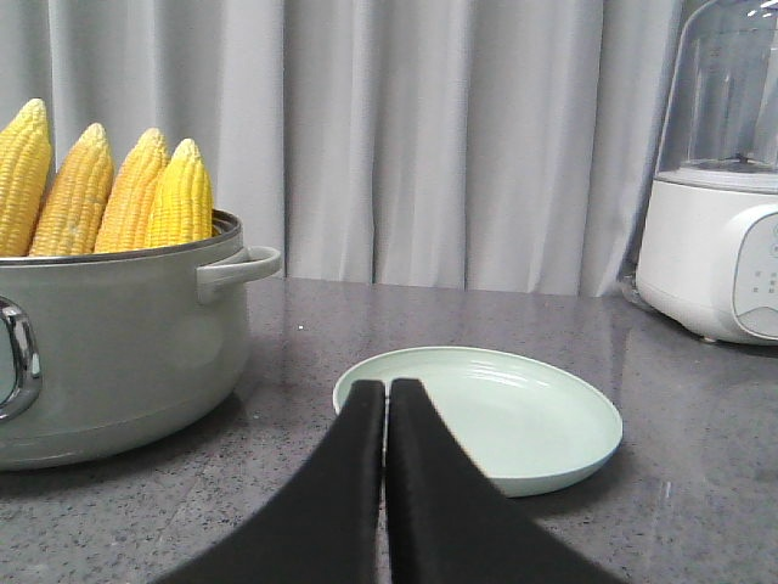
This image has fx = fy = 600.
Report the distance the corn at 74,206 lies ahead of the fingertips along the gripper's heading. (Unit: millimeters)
360 mm.
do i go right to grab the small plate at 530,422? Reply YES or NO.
YES.
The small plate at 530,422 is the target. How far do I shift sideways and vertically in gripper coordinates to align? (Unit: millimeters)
Right by 106 mm; down by 187 mm.
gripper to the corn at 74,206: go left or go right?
Left.
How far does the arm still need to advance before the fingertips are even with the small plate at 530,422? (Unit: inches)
10.6 in.
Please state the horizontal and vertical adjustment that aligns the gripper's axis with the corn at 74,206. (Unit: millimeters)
Left by 237 mm; down by 49 mm.
